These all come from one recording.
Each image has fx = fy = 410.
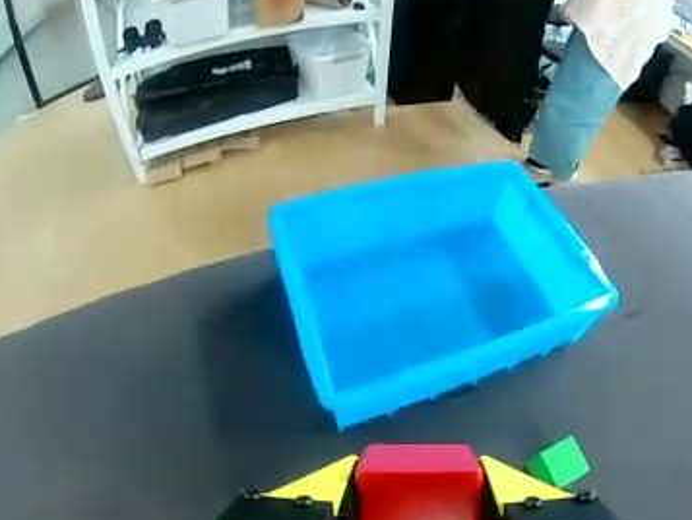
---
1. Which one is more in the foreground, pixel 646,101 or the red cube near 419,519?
The red cube near 419,519.
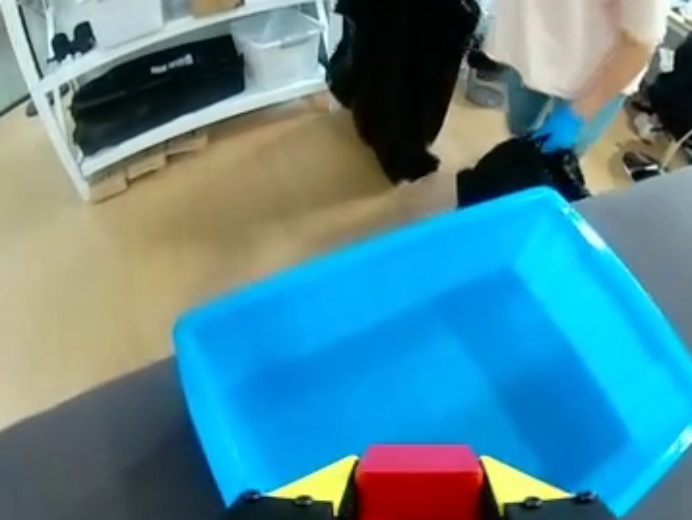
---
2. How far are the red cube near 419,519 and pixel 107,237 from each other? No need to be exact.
1466 mm.
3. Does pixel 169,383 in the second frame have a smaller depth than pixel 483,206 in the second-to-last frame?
Yes.
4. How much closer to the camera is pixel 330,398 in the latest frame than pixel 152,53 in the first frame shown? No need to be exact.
1026 mm.
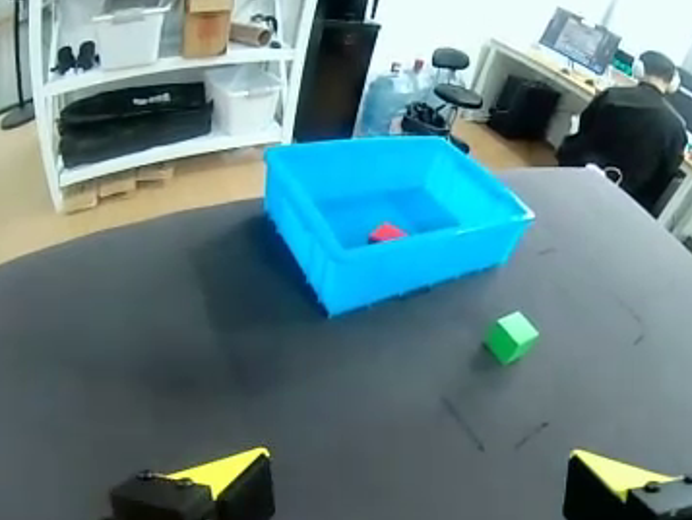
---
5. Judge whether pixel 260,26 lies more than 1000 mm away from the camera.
Yes.
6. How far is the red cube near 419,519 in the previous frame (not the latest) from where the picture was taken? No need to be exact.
87 mm.
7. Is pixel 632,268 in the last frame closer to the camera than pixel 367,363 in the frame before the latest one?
No.
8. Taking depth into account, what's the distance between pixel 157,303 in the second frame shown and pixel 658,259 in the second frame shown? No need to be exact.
1161 mm.
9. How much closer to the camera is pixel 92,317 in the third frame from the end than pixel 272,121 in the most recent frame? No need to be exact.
1487 mm.
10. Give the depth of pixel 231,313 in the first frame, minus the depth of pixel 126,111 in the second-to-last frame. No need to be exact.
-946 mm.
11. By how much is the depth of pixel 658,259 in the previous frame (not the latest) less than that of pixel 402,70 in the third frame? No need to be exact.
1824 mm.
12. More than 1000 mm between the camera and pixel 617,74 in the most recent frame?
Yes.
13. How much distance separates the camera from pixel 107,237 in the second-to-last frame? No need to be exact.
1262 mm.
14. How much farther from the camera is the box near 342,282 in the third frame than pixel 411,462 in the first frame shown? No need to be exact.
212 mm.
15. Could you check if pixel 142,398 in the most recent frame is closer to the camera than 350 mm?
Yes.
